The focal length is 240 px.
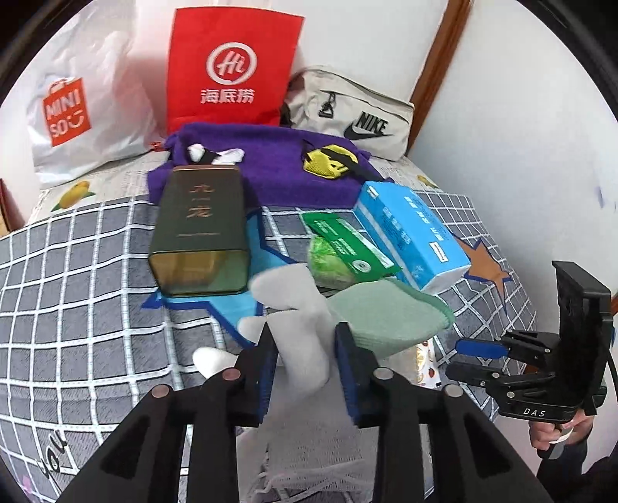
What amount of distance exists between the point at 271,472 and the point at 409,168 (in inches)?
26.26

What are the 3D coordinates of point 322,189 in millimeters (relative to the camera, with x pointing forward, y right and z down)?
(293, 22, -101)

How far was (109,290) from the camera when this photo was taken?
0.164m

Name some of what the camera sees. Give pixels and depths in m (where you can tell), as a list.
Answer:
- white knit glove [305,360]: 0.106 m
- purple cloth [263,170]
- red bag [232,70]: 0.287 m
- green wipes pack [348,248]: 0.243 m
- blue tissue pack [413,236]: 0.240 m
- beige Nike pouch [355,112]: 0.421 m

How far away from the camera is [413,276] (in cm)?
24.3

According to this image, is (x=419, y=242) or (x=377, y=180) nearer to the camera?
(x=419, y=242)

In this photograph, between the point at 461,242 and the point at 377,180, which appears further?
the point at 461,242

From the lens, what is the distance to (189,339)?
0.168 m

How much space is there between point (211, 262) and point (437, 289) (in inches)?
9.69

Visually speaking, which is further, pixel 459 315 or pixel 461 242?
pixel 461 242

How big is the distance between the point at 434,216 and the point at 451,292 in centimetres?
10.6

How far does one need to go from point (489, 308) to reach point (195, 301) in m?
0.378

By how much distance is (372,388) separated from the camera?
0.243ft

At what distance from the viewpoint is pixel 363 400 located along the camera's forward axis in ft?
0.228

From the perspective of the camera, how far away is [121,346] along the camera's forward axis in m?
0.142

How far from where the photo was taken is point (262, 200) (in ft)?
0.913

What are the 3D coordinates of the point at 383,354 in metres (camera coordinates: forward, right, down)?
(0.125, 0.045, 0.049)

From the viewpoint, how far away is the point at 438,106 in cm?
55.2
